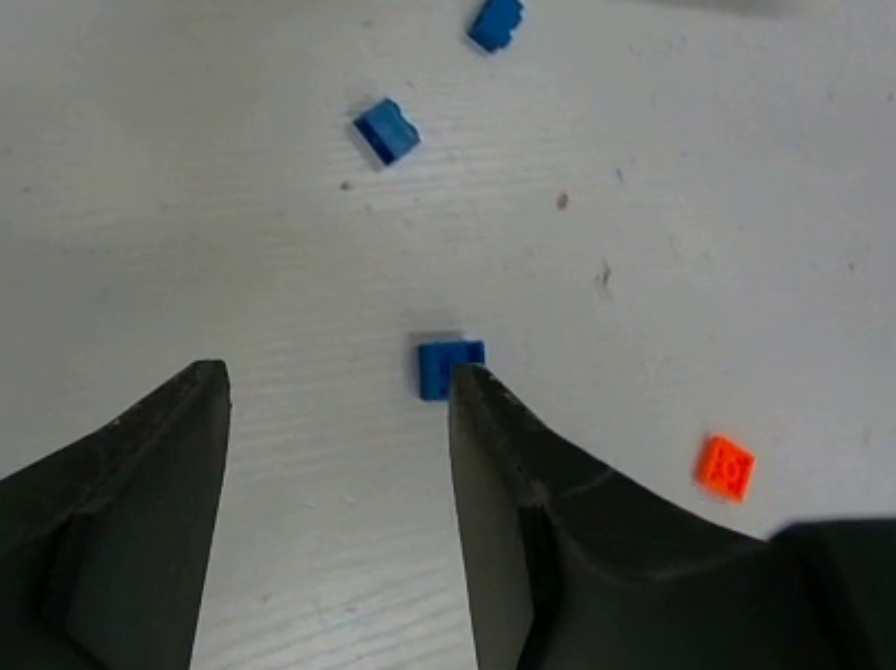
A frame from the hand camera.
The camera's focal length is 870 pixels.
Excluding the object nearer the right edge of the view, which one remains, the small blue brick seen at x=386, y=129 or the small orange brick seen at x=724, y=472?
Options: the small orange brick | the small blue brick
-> the small blue brick
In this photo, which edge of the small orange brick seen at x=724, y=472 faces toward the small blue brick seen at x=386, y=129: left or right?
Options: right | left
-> left
